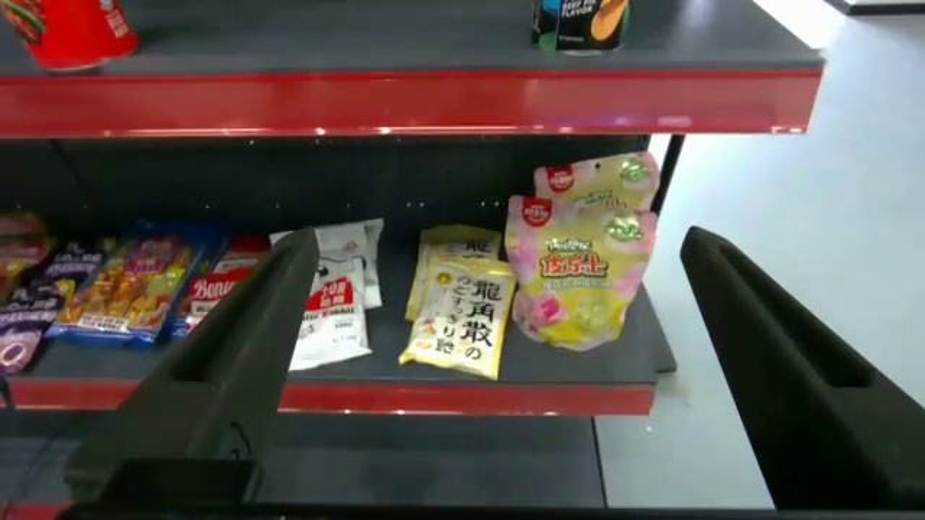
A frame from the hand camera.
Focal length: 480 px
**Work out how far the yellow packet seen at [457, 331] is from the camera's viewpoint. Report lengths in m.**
0.638 meters.

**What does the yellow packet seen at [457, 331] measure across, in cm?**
12.0 centimeters.

